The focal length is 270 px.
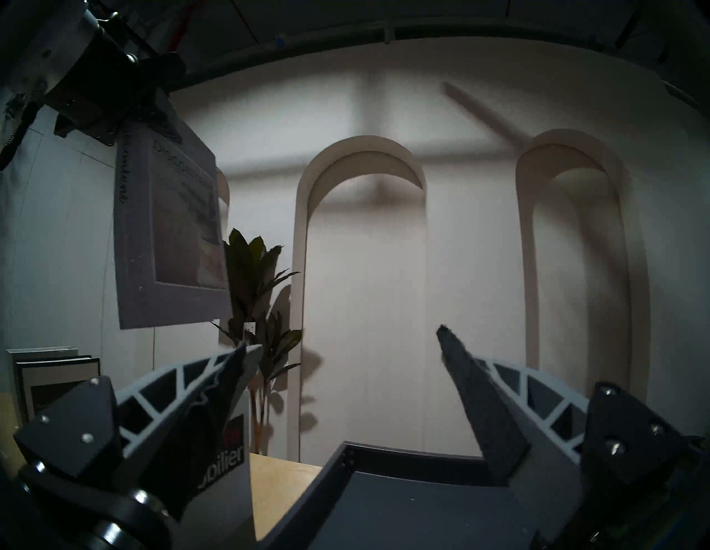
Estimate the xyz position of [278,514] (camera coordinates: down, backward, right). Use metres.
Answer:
(0.433, -0.427, -0.132)

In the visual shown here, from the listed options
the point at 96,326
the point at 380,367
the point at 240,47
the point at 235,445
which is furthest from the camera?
the point at 240,47

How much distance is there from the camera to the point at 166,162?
0.820 ft

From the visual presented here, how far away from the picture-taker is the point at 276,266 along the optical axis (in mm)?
1639

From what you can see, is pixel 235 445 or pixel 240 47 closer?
pixel 235 445

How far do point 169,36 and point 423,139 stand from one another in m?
3.836

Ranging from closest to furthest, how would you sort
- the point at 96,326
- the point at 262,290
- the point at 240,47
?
the point at 262,290 → the point at 96,326 → the point at 240,47

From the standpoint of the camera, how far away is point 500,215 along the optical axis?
1.406 meters

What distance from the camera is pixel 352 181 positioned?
181.5 centimetres

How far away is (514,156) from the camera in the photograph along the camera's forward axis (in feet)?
4.674

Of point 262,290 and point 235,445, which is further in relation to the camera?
point 262,290

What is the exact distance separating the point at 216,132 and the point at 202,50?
112.93 inches

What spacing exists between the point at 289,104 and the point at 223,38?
2860 millimetres

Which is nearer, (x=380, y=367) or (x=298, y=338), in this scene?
(x=298, y=338)

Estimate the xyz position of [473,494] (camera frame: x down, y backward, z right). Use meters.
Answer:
(0.359, -0.385, 0.201)

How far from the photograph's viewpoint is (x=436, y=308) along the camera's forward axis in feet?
4.661

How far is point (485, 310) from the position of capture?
136.5 cm

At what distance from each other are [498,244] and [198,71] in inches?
106.88

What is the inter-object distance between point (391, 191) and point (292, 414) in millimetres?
1545

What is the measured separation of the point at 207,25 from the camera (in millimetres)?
2885

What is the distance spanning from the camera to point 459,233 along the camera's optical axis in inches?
56.76

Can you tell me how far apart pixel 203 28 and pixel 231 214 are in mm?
3421

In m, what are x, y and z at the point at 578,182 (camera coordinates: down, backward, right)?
(-0.601, -1.498, 1.450)
